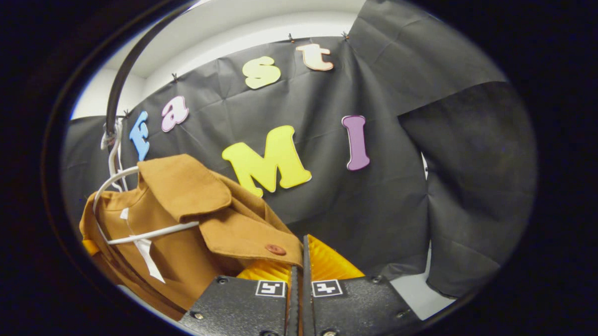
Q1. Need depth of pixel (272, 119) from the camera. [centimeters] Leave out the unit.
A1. 69.0

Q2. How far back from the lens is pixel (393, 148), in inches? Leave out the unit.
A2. 27.2

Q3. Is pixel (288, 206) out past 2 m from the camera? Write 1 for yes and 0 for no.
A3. 0

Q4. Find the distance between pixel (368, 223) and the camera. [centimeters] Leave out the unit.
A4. 75.4

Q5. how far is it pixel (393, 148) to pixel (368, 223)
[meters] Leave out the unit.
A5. 0.470

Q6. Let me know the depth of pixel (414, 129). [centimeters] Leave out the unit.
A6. 59.2

